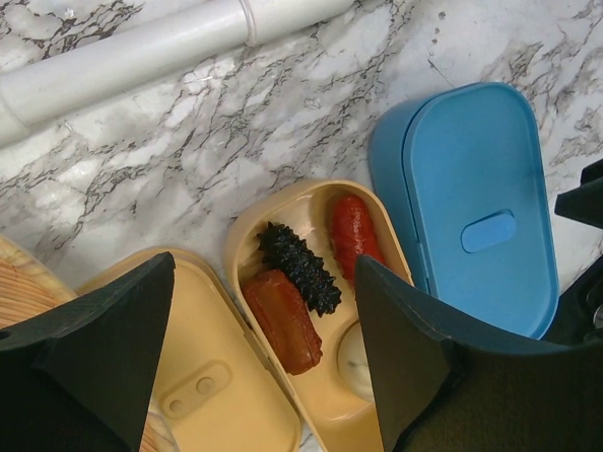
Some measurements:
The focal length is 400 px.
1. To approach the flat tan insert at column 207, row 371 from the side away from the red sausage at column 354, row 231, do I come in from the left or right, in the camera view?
Left
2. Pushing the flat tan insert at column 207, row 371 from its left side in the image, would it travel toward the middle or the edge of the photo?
The middle
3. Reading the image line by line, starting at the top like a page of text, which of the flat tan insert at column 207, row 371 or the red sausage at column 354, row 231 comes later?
The flat tan insert
